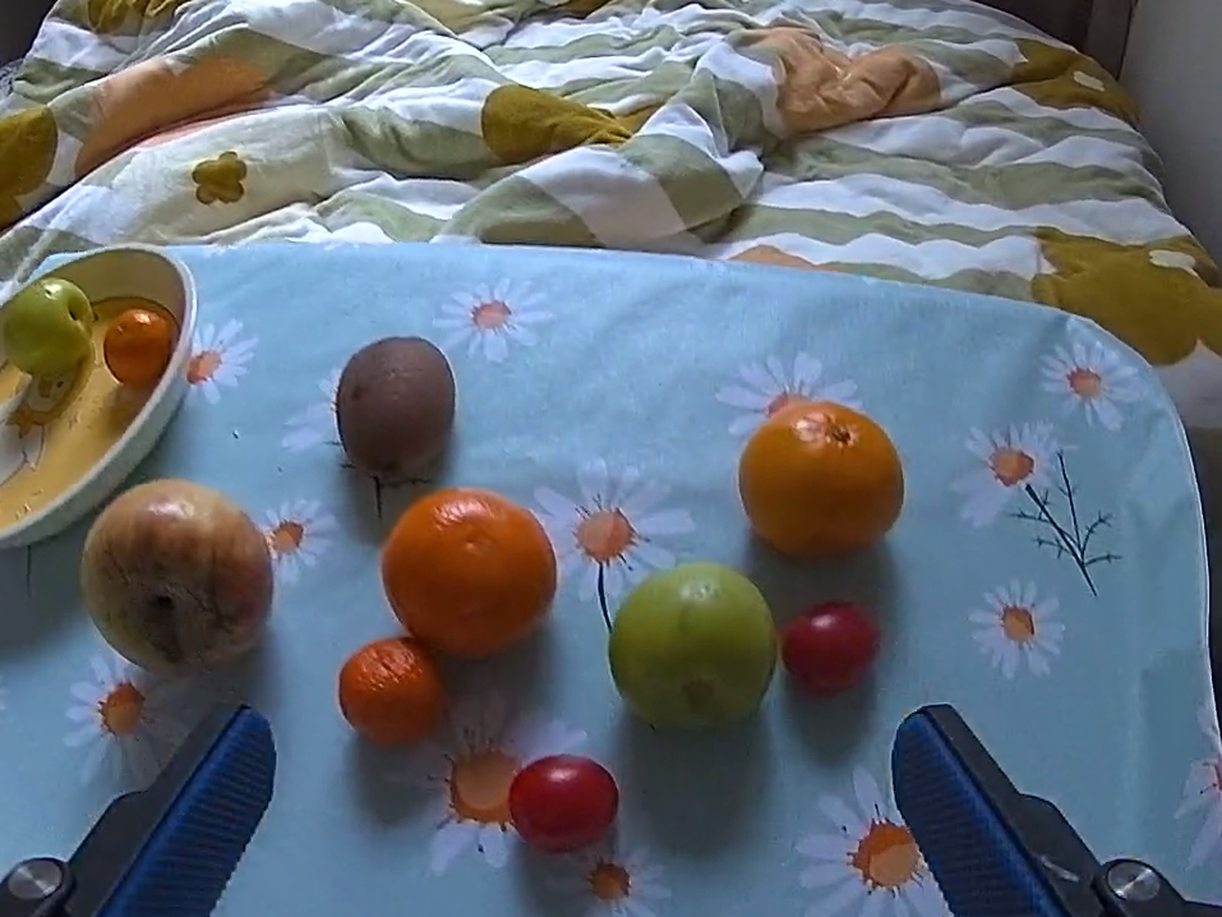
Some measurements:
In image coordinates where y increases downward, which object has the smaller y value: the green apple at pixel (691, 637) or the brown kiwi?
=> the brown kiwi
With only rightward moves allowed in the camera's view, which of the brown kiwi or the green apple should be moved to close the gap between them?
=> the brown kiwi
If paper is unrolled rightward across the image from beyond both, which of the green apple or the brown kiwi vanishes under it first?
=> the brown kiwi
